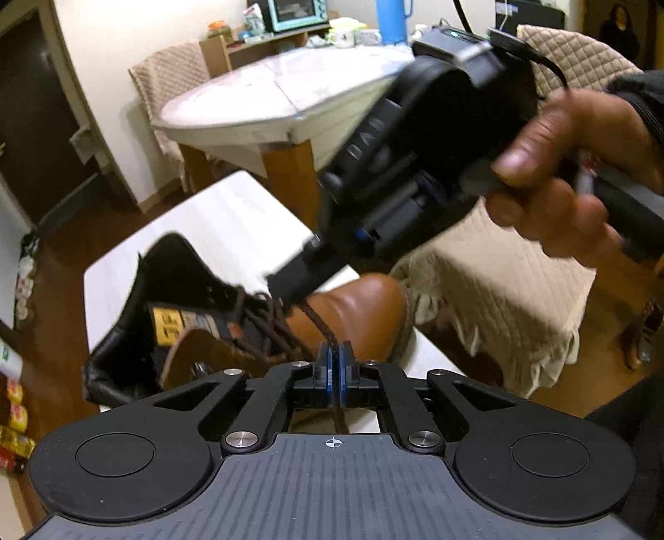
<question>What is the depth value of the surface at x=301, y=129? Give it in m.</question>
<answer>approximately 0.566 metres</answer>
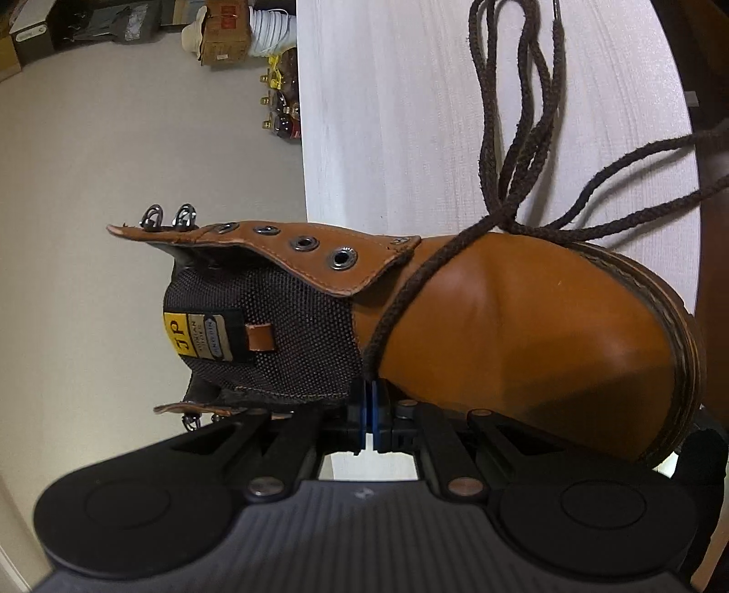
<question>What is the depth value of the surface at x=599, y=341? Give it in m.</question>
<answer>approximately 0.080 metres</answer>
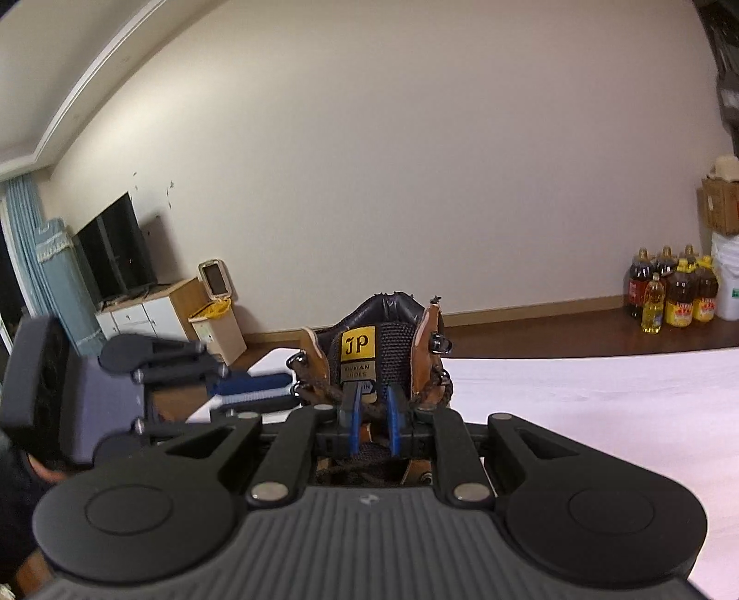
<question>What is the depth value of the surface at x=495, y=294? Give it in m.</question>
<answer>approximately 1.799 metres</answer>
